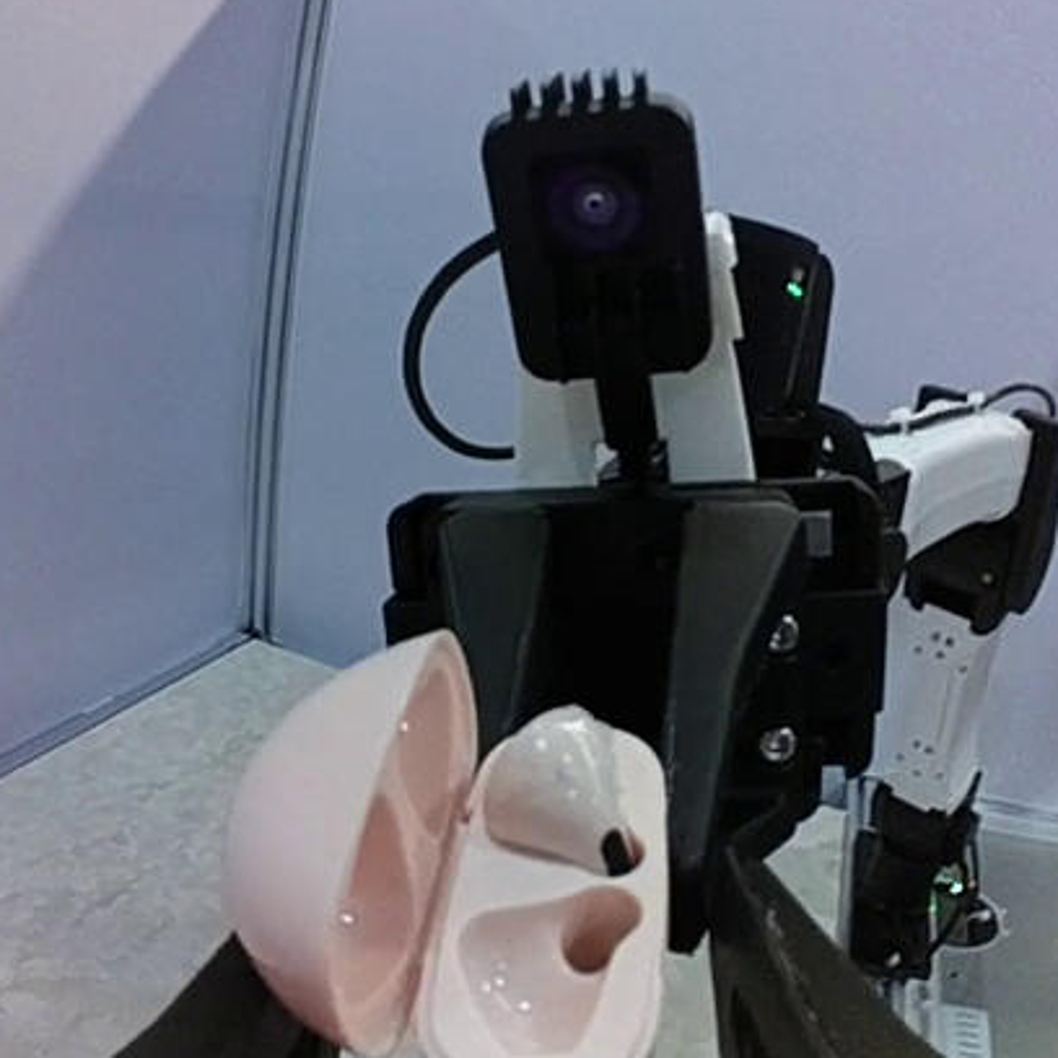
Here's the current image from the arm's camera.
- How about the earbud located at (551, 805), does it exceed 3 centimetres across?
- No
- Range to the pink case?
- Close to 6.9 centimetres.
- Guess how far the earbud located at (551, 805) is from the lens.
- The earbud located at (551, 805) sits about 8.2 centimetres away.
